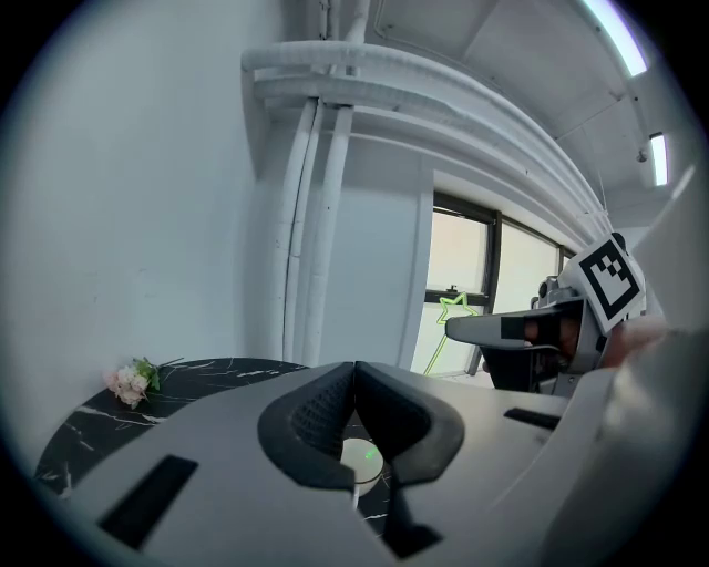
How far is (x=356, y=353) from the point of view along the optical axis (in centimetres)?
109.2

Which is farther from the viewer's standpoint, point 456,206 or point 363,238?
point 456,206

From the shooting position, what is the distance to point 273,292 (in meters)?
0.765

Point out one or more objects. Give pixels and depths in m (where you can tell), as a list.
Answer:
- star [453, 309]: 1.453 m
- cup [361, 455]

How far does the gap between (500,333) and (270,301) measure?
0.851 meters

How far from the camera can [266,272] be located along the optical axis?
0.979 metres

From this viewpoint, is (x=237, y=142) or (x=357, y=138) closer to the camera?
(x=237, y=142)

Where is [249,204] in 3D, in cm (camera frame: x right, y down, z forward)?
(-65.0, -48.8, 89.8)

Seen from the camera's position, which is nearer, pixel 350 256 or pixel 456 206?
pixel 350 256

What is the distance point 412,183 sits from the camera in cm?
100.6

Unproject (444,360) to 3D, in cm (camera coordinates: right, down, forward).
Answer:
(94.1, 81.2, 152.3)

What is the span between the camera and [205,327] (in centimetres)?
62.8

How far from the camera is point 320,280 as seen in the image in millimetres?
780

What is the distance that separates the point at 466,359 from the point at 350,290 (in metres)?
1.593

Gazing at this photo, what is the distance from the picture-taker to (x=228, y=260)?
2.596ft

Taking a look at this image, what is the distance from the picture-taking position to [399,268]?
105.8cm

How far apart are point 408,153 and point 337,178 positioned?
649mm

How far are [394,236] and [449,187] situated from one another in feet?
2.437
